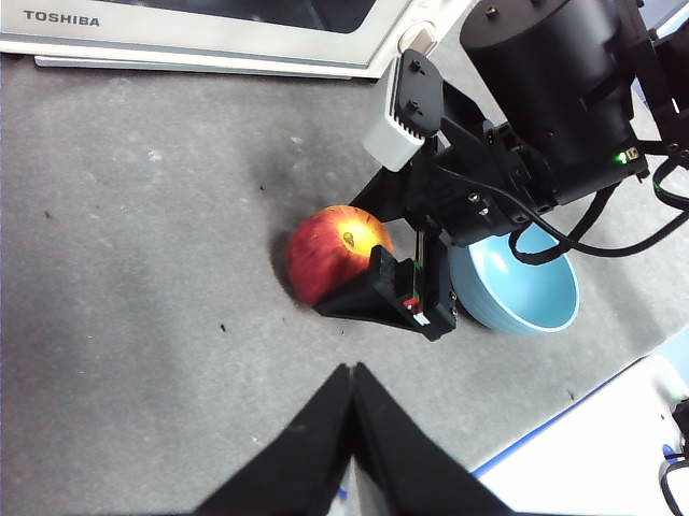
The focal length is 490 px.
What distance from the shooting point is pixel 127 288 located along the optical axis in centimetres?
30.0

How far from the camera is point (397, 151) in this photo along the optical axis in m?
0.255

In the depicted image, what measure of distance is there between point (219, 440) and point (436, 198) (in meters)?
0.194

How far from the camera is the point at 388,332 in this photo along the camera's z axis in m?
0.381

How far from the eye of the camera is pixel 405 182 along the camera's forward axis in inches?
12.61

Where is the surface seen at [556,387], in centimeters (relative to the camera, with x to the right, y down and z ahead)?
(18.5, 11.7, 44.6)

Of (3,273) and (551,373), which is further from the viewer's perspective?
(551,373)

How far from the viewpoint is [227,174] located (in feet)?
1.240

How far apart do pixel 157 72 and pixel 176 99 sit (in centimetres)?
2.8

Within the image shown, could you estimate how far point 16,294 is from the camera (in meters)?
0.269

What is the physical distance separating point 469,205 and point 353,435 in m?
0.216

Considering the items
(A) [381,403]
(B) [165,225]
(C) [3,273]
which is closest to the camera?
(A) [381,403]

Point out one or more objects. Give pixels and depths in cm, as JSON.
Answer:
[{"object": "oven", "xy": [206, 32], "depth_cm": 36.1}, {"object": "apple", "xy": [335, 253], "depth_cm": 31.6}, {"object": "bowl", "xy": [517, 284], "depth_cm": 46.5}]

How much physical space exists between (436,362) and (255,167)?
0.215 meters

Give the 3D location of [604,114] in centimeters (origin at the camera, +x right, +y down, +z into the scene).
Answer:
(12.4, -7.1, 24.2)

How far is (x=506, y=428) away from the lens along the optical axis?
394 millimetres

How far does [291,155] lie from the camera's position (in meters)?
0.421

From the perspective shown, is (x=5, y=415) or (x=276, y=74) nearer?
(x=5, y=415)
